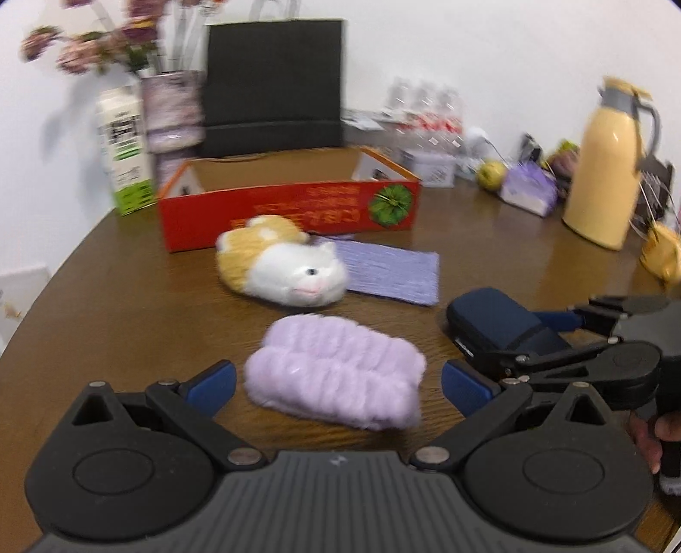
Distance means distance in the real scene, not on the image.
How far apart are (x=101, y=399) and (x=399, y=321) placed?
225 millimetres

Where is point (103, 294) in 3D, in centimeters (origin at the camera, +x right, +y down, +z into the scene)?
(-25.6, 1.8, 27.9)

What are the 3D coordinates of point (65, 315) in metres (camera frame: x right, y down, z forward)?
(-0.290, 0.039, 0.243)

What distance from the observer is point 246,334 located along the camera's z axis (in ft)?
0.80

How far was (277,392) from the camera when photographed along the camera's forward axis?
15.7cm

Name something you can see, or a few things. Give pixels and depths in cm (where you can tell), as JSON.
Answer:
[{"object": "white-and-orange plush cat", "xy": [285, 265], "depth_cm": 24.6}, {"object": "folded lilac fleece towel", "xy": [336, 371], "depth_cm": 16.2}, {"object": "wooden table", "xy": [491, 237], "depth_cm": 41.8}, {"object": "yellow thermos jug", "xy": [607, 168]}, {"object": "black paper bag", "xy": [274, 86], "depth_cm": 48.0}, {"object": "flat purple woven cloth", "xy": [391, 272], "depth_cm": 32.1}]

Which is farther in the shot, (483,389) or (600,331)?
(600,331)

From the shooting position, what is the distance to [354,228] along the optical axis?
40.0cm

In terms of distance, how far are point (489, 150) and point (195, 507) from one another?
2.657ft

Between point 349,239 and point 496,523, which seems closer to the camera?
point 496,523

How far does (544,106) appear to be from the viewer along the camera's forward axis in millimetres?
689

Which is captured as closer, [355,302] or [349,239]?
[355,302]

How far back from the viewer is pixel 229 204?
338 mm

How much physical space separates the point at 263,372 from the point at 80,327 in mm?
221

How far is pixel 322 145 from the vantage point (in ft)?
1.80

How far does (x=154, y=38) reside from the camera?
0.33m

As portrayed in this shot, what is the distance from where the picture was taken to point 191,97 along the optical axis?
1.492 feet

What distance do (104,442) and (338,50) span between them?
1.946ft
